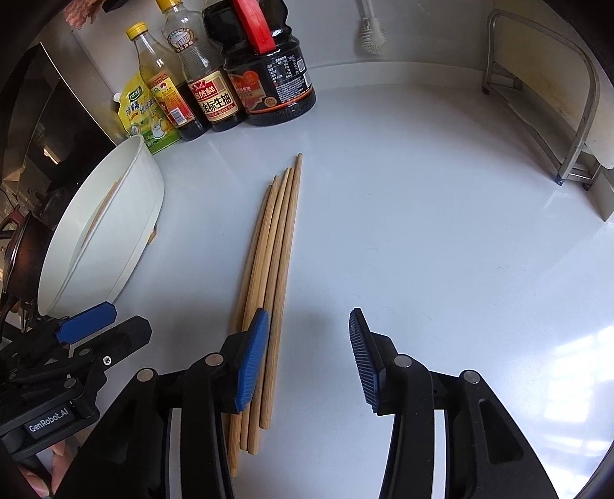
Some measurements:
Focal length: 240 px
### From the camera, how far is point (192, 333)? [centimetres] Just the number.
16.7

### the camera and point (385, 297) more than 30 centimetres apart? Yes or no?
No

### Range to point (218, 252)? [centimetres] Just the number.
19.5

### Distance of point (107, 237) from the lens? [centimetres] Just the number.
16.1

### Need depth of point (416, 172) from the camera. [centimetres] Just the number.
18.4

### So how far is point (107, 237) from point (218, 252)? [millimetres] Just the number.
117

